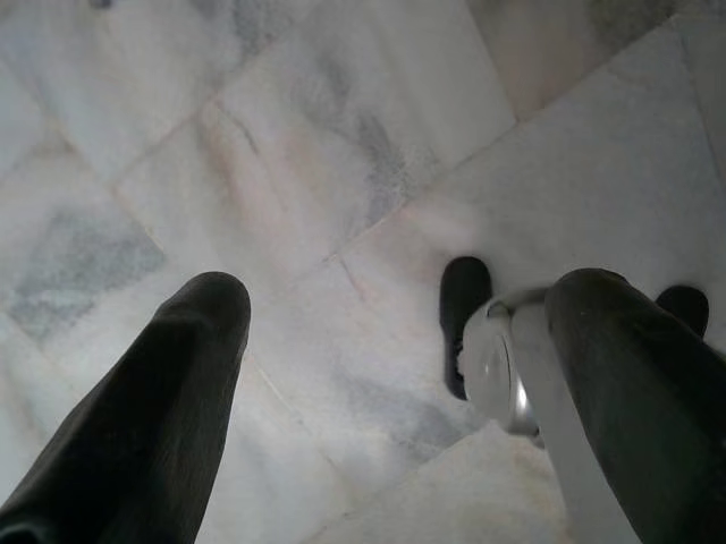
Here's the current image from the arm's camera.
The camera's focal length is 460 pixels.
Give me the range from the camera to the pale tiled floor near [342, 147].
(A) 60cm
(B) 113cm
A
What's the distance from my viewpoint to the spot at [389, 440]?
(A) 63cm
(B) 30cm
A
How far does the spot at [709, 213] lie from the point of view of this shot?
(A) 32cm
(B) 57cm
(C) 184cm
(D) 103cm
B
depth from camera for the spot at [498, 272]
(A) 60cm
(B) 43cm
A
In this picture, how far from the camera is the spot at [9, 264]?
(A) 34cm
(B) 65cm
B
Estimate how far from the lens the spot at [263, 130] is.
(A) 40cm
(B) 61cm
B
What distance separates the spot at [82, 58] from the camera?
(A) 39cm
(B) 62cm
B
